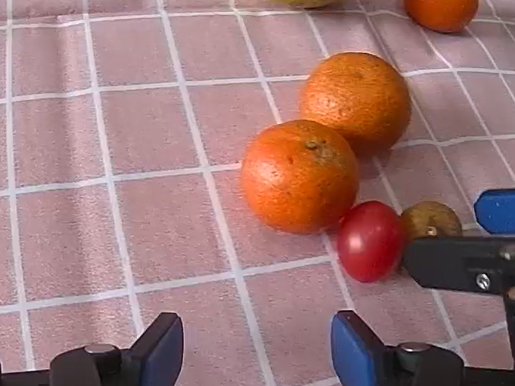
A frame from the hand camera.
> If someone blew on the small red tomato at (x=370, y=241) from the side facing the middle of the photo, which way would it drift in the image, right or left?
Right
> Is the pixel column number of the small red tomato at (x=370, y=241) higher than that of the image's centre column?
Yes
